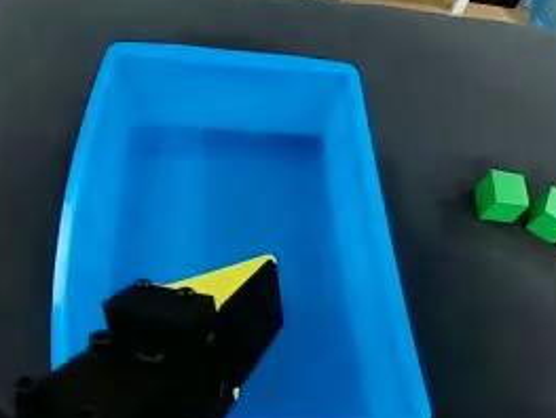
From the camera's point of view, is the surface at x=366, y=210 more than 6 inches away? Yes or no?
Yes
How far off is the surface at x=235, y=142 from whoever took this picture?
It's 12.8 inches away.
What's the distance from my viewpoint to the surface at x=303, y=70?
Looks like 10.9 inches.
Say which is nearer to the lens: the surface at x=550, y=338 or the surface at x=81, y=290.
The surface at x=81, y=290, it seems.
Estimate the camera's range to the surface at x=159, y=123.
The surface at x=159, y=123 sits about 12.6 inches away.
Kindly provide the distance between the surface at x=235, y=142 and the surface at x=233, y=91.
I'd say 1.7 inches.
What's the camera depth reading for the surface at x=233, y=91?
11.6 inches from the camera.
